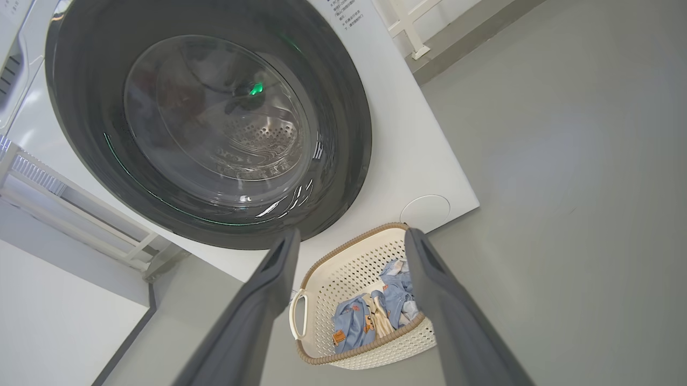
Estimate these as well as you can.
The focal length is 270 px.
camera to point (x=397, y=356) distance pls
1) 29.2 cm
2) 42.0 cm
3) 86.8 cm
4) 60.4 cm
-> 2
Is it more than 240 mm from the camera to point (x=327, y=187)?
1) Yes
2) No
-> 1
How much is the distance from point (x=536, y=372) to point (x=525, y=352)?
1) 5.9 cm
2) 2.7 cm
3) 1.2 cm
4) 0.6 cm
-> 2
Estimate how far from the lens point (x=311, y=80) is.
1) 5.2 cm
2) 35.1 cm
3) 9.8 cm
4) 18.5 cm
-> 2
